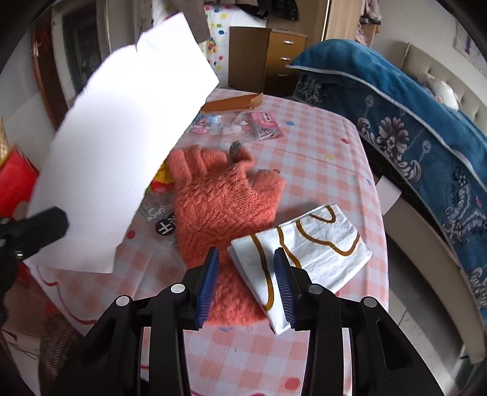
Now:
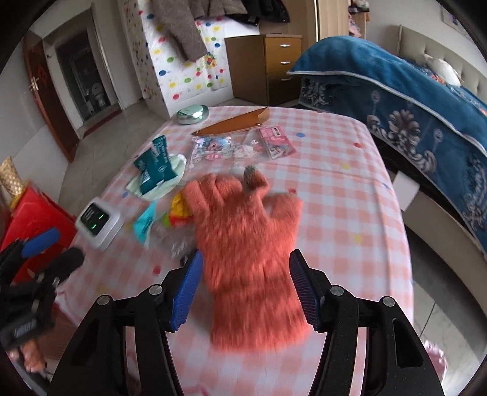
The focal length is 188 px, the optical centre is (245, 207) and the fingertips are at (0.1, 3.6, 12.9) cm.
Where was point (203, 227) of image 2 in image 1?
[183, 193]
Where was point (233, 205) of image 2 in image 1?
[216, 174]
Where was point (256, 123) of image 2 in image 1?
[248, 106]
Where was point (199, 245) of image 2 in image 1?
[176, 210]
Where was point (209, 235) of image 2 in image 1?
[188, 201]
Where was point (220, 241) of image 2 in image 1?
[198, 207]
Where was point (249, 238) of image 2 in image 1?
[228, 206]
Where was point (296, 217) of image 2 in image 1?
[278, 193]
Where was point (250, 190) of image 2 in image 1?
[234, 163]
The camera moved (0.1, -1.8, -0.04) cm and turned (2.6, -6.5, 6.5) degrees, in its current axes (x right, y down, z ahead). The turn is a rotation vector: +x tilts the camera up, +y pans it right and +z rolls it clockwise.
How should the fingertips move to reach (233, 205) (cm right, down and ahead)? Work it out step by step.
Match in image 1: (216, 174)
Lens distortion: small
With the camera's turn undone = (216, 174) rotated by (-2.6, 6.5, -6.5) degrees = (235, 185)
Disparity in y = 185 - 205 = -20 px
Pixels from centre = 185 - 207 = -22 px
Depth = (focal length · move down - pixels from centre · move ahead) / disparity = (188 · (-1.8) - (-22) · (-0.04)) / (-20) = (-338.4 - 0.88) / (-20) = -339.28 / (-20) = 17.0 cm
Right of the camera = (x - centre x) · depth / focal length = (233 - 245) · 17.0 / 188 = -1.1 cm
Down from the camera = (y - centre y) · depth / focal length = (205 - 207) · 17.0 / 188 = -0.2 cm
Offset = (right, down, depth) - fingertips = (-1.1, -0.2, 17.0) - (0.1, 3.6, 12.9) = (-1.2, -3.8, 4.1) cm
Would the fingertips close on that exact spot? no
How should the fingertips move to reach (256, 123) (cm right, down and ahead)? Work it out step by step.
Match in image 1: (248, 106)
Lens distortion: too large to triangulate
Estimated depth ≈ 29.3 cm
Right of the camera ≈ 1.8 cm
Down from the camera ≈ -14.0 cm
Offset = (right, down, depth) - fingertips = (1.8, -14.0, 29.3) - (0.1, 3.6, 12.9) = (1.7, -17.6, 16.4) cm
Would the fingertips close on that exact spot? no
